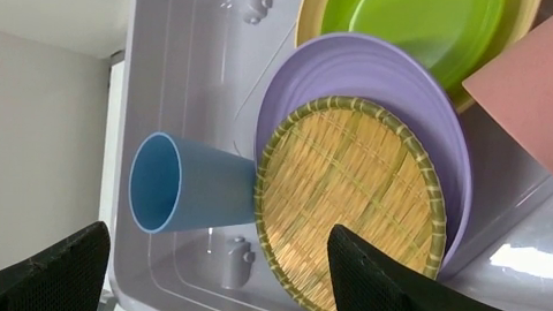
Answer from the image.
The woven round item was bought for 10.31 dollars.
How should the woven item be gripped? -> Pinch it gently by its bound rim so the woven strips don't bend or crack.
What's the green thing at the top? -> A round plate or shallow bowl
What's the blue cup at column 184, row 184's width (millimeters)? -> 74 millimeters
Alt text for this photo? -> A gripper reaches over a grey plastic tub holding colourful tableware and a round woven mat.
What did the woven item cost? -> 10.31 dollars
